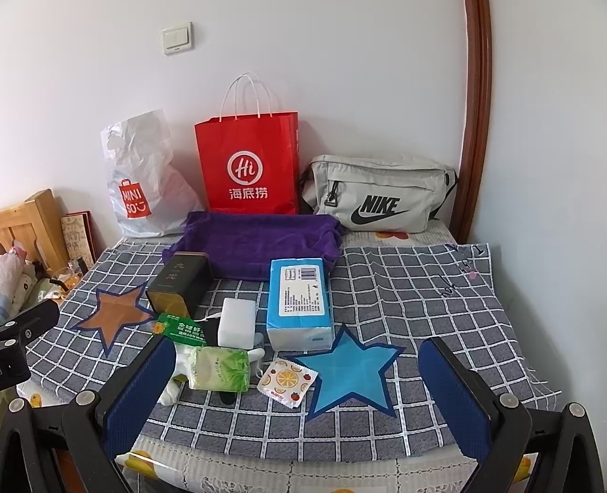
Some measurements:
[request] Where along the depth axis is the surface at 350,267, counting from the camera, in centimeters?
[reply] 56.9 cm
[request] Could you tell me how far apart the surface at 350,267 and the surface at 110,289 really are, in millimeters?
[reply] 512 mm
